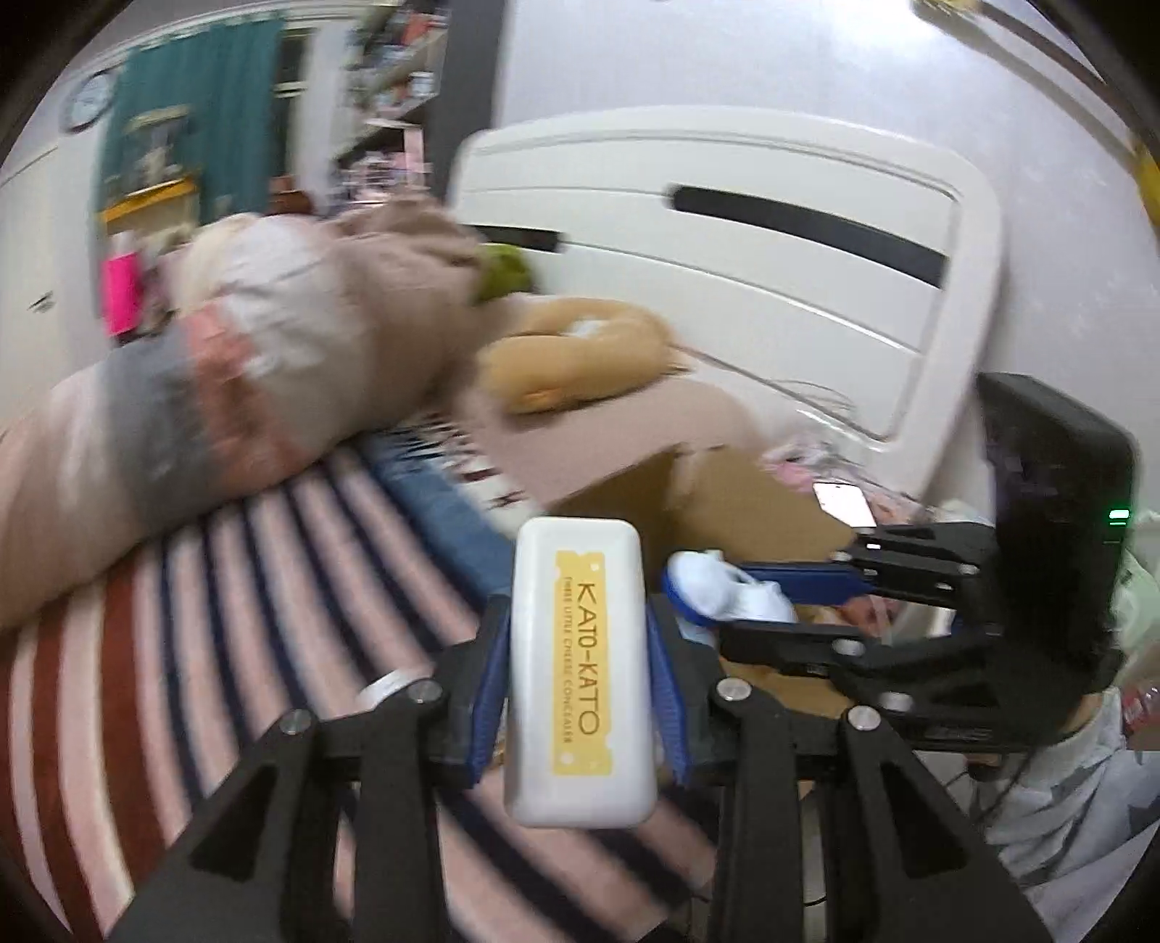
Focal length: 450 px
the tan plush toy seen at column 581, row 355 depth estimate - 58 centimetres
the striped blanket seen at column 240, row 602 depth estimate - 37 centimetres
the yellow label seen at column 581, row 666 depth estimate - 10 centimetres
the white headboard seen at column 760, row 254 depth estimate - 64 centimetres
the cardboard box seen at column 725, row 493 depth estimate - 35 centimetres
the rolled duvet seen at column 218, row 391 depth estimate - 41 centimetres
